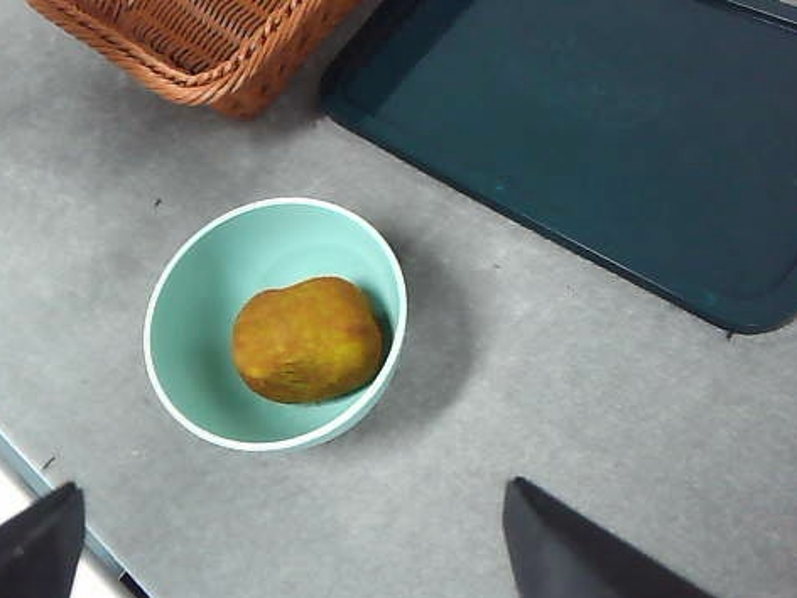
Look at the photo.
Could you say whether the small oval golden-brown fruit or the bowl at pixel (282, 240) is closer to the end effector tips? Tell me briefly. The answer is the small oval golden-brown fruit.
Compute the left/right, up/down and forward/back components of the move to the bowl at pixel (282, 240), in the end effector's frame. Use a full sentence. Shift 0.006 m to the left, 0.025 m down and 0.258 m forward.
